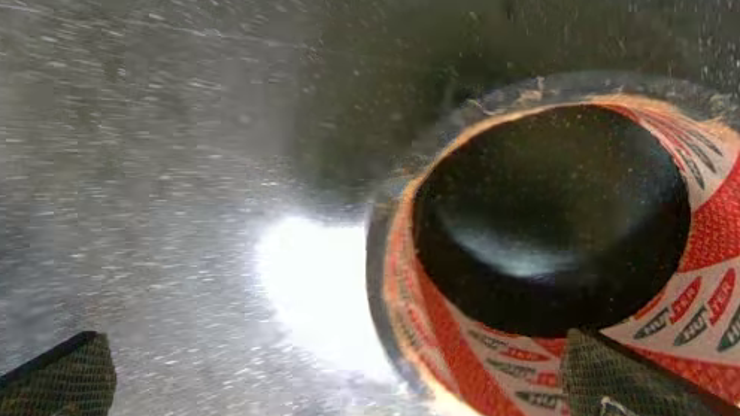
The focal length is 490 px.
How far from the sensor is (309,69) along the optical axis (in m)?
0.16

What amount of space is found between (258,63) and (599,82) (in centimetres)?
10.9

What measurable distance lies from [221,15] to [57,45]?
0.232ft

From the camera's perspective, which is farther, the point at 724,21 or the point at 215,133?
the point at 215,133

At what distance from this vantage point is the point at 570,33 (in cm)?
14.5

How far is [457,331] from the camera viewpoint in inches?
5.95

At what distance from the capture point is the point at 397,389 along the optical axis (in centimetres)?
17.9

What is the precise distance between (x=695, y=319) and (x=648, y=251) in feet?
0.10

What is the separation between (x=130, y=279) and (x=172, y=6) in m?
0.11

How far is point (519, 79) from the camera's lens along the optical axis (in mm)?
150

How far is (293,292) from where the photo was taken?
0.18 m

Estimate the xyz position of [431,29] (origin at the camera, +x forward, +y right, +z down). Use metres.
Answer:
(0.152, 0.019, -0.056)

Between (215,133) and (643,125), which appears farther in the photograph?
(215,133)

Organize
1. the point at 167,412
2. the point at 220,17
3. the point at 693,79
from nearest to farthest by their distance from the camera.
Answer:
the point at 693,79 → the point at 220,17 → the point at 167,412

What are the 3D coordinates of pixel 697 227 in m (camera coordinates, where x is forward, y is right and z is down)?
(0.144, 0.092, 0.005)

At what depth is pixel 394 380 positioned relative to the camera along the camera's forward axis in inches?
7.02

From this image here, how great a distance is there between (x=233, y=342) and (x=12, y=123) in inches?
5.02

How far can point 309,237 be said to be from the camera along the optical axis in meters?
0.17

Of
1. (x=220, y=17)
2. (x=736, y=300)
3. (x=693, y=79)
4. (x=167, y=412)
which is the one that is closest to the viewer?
(x=736, y=300)

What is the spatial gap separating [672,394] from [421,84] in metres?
0.11

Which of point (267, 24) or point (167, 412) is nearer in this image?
point (267, 24)

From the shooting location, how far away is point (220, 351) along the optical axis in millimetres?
191

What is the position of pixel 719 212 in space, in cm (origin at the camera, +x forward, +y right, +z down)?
(13.4, 9.1, 0.1)
